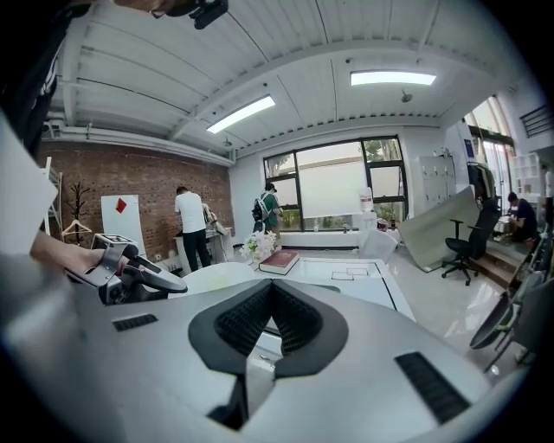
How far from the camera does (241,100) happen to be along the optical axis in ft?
5.56

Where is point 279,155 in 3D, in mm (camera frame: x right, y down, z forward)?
(114, -1804, 3522)

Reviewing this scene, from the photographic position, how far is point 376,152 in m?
2.46

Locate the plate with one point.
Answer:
(216, 278)

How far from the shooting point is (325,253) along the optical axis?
2.83 metres

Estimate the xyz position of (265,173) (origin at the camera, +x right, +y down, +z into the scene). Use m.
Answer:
(-0.292, -1.329, 3.744)

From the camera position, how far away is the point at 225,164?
3666mm

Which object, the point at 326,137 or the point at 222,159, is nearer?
the point at 326,137

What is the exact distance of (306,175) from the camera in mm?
3273

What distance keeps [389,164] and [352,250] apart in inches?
87.50

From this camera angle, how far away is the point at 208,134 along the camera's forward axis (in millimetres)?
2521

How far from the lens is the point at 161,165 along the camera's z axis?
211.3 cm

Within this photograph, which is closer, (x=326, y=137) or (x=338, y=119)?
(x=338, y=119)

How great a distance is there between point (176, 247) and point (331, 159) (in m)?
4.17

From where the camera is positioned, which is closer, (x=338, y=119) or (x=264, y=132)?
(x=338, y=119)

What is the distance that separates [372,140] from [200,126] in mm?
3915

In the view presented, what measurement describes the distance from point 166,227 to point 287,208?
116.11 inches

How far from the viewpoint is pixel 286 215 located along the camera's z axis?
11.835ft
